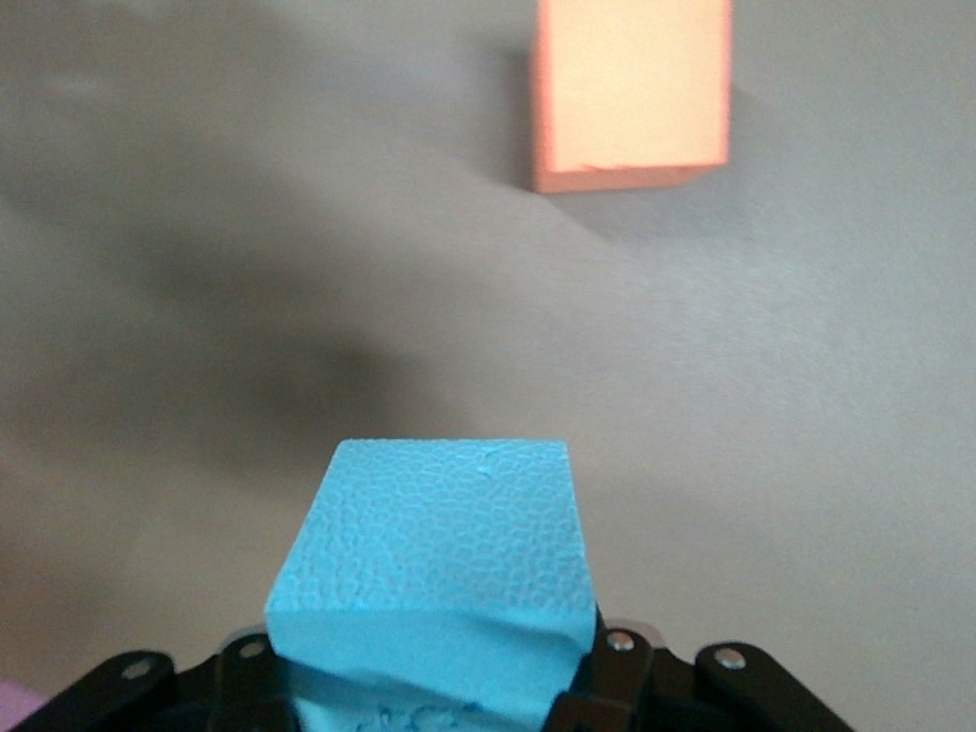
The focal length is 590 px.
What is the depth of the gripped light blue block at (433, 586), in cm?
11.1
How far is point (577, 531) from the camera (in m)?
0.125
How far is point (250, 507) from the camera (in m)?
0.291
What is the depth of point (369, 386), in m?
0.281
